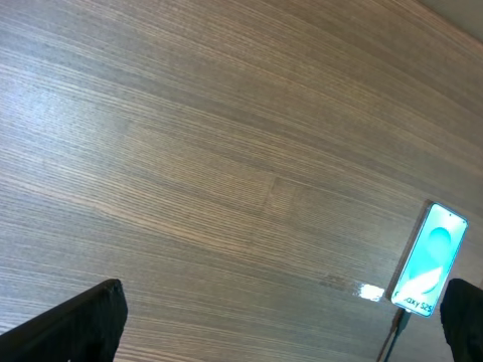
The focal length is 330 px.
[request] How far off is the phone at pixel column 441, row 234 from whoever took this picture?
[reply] 44.4 cm
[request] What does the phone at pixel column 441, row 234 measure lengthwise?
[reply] 14.6 cm
